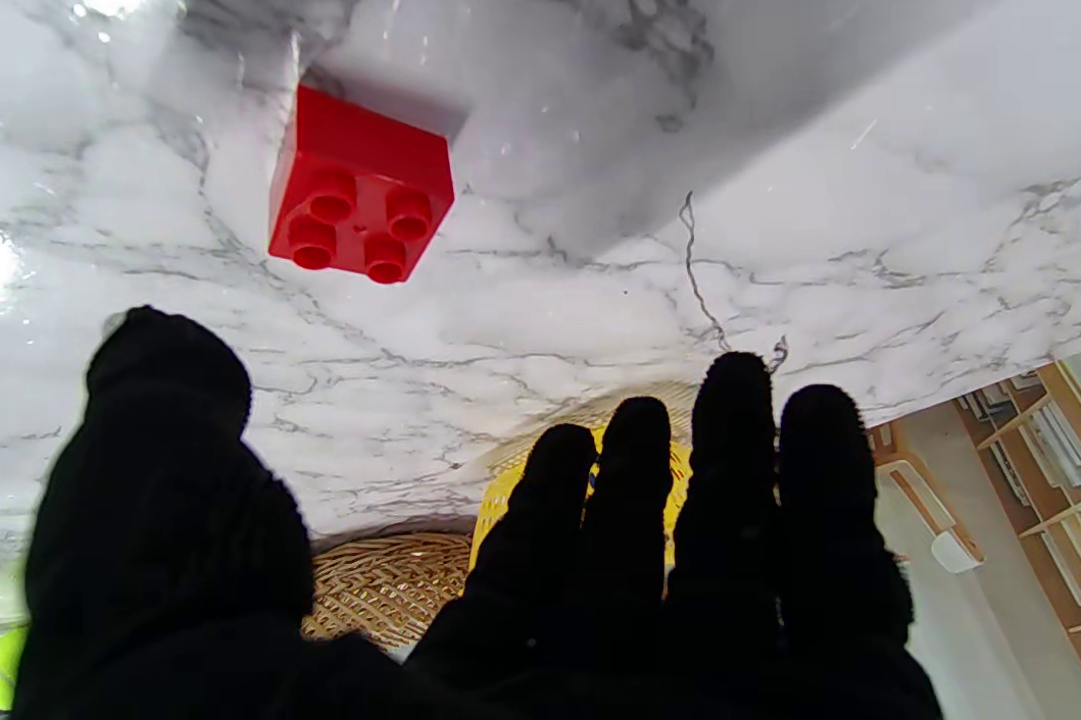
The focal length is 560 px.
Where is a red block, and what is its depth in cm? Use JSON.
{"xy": [362, 188], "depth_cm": 11.0}
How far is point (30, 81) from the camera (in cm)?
9.9
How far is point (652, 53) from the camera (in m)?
0.121
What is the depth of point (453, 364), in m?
0.225
